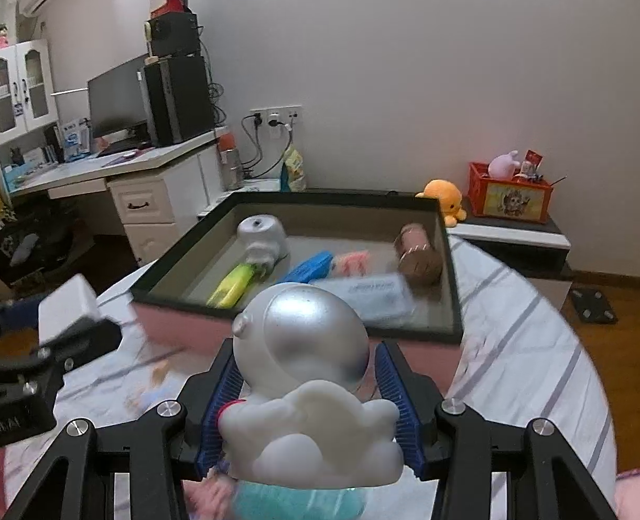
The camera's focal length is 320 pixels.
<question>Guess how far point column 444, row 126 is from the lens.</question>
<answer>Its depth is about 1.20 m.</answer>
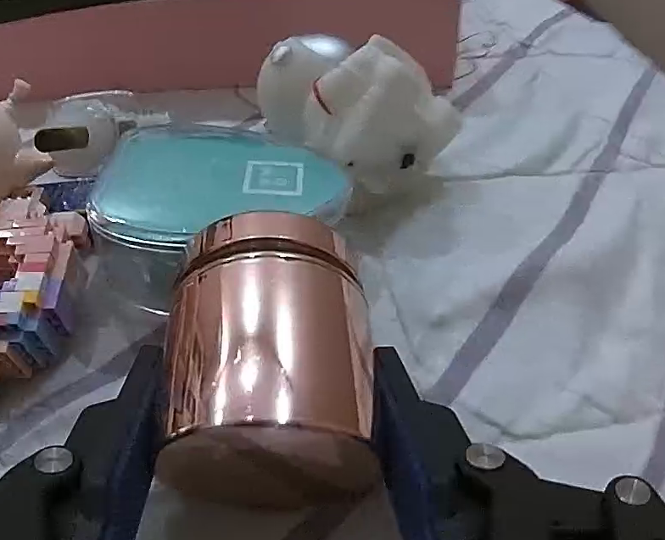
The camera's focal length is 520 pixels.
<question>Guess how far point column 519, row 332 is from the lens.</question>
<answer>Its depth is about 0.14 m.</answer>
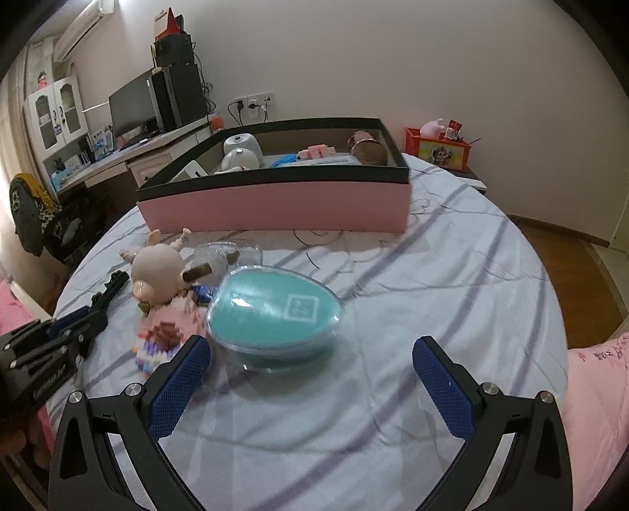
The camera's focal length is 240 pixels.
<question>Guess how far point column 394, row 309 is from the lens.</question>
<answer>Its depth is about 0.14 m.</answer>
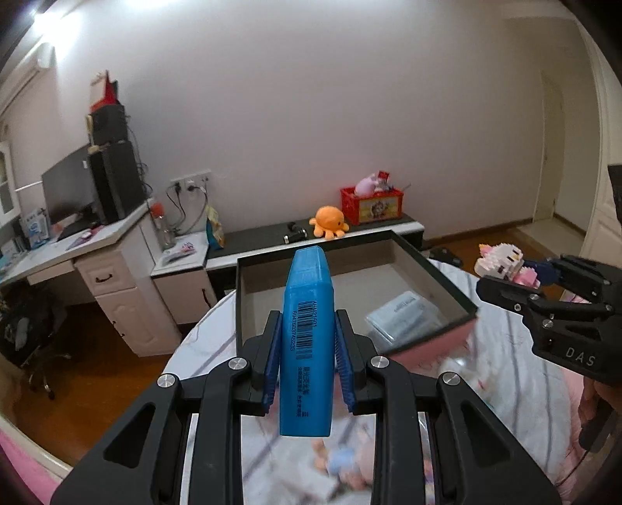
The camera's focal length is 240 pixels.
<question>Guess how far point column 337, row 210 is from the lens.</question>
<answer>Its depth is about 1.20 m.</answer>
